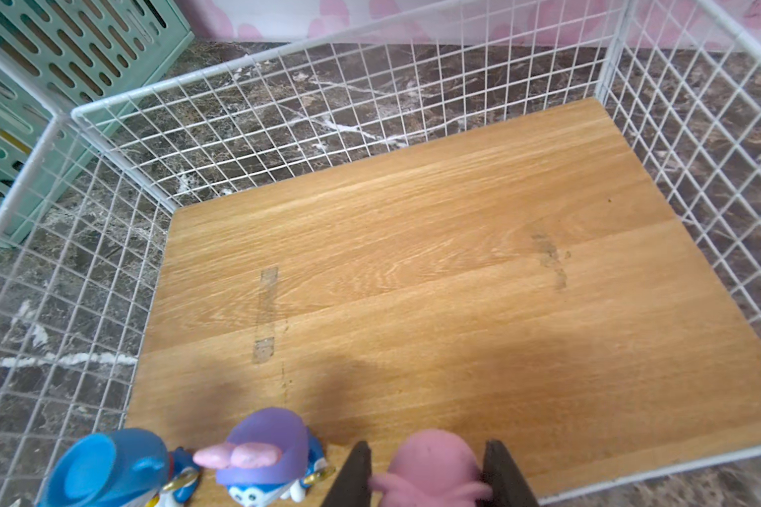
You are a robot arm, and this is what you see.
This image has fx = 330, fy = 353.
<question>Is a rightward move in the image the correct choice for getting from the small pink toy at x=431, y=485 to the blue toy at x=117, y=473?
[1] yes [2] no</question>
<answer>2</answer>
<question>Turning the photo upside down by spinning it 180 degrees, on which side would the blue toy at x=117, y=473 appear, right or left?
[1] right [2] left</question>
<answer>1</answer>
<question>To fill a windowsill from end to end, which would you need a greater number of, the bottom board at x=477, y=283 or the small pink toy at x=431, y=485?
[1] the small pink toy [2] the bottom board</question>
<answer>1</answer>
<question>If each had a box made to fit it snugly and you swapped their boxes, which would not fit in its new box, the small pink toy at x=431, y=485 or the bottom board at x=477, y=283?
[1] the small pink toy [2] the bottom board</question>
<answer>2</answer>
